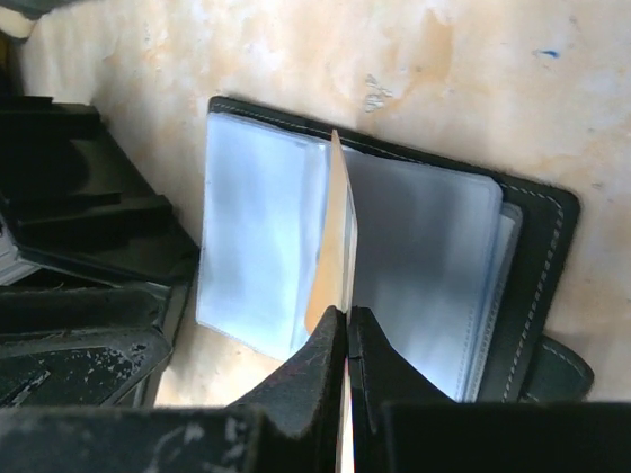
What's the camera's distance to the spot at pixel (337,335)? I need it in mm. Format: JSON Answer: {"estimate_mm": 116}
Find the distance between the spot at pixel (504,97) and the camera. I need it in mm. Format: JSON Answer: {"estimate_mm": 128}
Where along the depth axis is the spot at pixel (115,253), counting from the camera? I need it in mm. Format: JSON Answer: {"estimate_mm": 229}
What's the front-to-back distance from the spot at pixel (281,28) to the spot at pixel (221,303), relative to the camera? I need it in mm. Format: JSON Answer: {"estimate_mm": 39}
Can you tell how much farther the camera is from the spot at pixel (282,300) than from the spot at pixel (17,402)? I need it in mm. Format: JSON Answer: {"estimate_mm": 45}
